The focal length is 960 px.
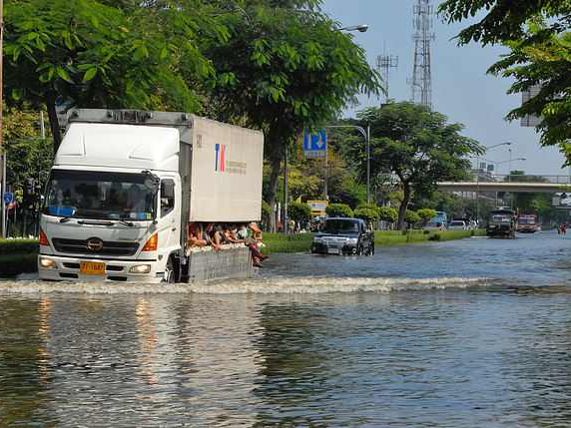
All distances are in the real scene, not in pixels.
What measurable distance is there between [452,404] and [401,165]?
64895 millimetres

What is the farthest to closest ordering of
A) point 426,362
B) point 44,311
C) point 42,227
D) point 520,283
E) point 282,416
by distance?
point 520,283, point 42,227, point 44,311, point 426,362, point 282,416

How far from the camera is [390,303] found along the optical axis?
715 inches

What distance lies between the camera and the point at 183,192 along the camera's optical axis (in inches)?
783

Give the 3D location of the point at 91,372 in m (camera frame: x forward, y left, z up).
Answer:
(9.53, 1.93, -1.58)

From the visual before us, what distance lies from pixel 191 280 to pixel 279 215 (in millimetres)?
58186

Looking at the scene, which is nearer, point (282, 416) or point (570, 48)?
point (282, 416)

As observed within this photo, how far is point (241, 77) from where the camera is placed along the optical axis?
124 feet

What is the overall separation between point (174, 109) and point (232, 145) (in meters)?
4.99

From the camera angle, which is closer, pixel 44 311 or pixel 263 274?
pixel 44 311

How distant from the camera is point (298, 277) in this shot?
25.0 metres

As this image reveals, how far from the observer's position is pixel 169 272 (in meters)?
19.5

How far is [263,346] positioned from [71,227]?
25.0 feet

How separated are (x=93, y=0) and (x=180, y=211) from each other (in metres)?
7.46

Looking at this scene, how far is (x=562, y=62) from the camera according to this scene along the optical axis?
38864 mm

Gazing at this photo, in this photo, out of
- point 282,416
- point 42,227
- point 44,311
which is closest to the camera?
point 282,416

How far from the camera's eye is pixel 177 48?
24.5 metres

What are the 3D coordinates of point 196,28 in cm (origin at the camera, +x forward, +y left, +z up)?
(2647, 247, 513)

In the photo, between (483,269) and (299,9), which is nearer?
(483,269)

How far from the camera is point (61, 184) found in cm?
1844

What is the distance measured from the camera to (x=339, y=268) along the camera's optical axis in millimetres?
30779

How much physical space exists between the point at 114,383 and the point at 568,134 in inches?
1233

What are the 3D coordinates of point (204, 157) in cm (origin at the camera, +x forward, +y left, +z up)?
(2064, 175, 123)
